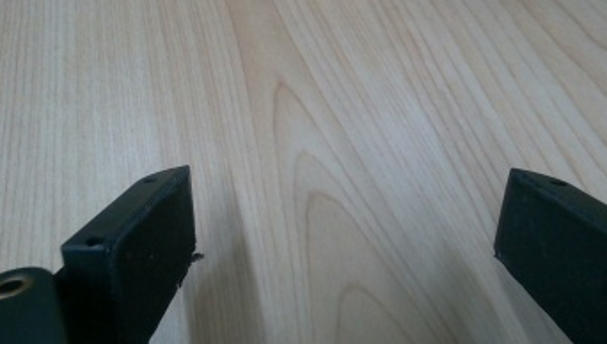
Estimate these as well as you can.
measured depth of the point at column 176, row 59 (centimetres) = 15.3
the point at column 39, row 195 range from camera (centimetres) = 12.4
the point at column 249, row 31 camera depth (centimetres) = 16.1
